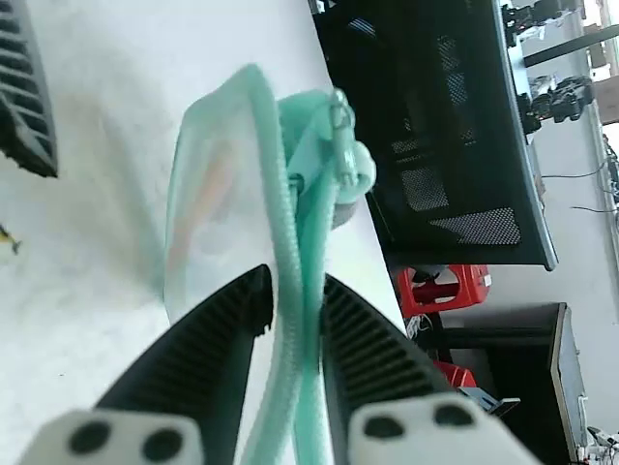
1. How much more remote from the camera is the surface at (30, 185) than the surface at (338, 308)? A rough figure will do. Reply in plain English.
The extra depth of the surface at (30, 185) over the surface at (338, 308) is 13 centimetres.
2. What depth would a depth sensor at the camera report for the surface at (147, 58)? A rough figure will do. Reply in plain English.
The surface at (147, 58) sits 33 centimetres from the camera.
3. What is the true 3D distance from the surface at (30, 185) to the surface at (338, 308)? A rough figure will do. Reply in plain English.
The distance from the surface at (30, 185) to the surface at (338, 308) is 21 centimetres.
